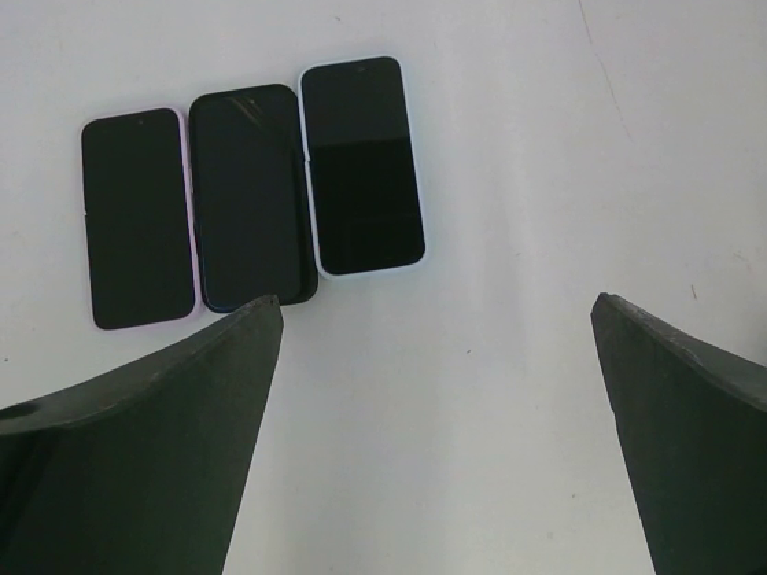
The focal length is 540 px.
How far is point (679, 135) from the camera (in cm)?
37.1
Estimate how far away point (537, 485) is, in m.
0.33
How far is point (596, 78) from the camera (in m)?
0.38
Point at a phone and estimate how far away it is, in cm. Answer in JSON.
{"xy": [364, 198], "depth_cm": 35.9}
